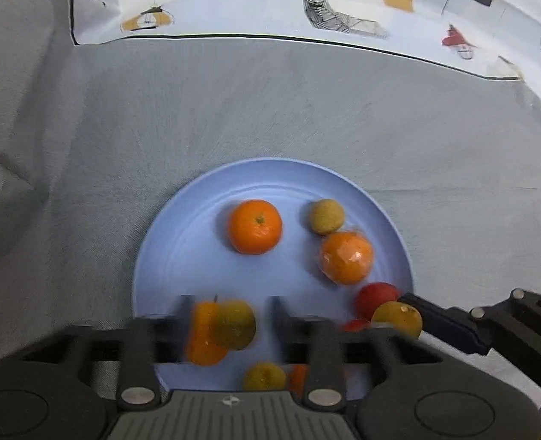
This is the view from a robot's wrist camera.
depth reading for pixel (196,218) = 20.9cm.
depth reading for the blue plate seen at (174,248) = 19.9cm.
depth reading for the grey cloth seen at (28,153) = 17.2cm.
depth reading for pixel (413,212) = 25.8cm.
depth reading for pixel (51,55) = 19.5cm.
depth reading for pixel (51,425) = 3.9cm.
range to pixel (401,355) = 8.0cm.
